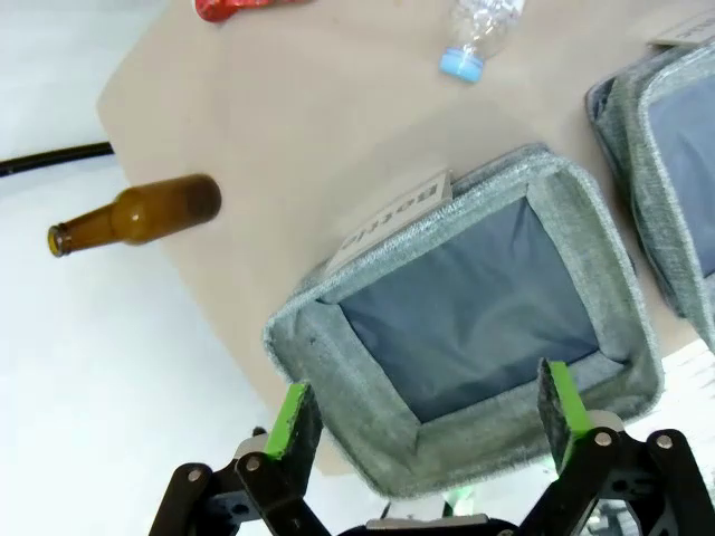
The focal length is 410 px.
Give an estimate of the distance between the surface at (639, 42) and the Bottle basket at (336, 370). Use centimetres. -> 42.0 cm.
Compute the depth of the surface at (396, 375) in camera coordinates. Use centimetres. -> 40.1 cm.
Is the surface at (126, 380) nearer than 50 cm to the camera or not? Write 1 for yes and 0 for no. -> 0
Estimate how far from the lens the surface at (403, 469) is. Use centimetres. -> 38.4 cm.
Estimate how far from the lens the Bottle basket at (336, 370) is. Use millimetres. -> 402 mm.
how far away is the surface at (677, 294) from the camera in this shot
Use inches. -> 9.1 in.
